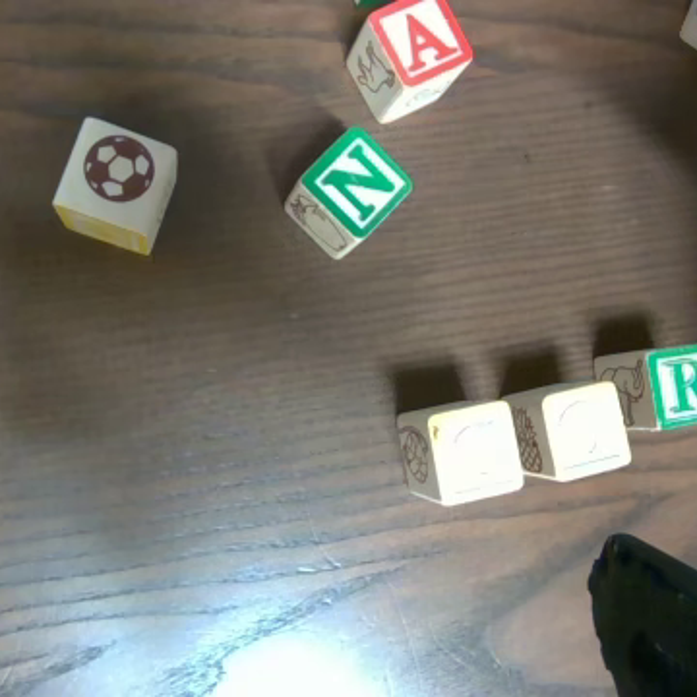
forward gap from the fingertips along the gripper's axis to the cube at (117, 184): 5in
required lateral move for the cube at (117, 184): Left
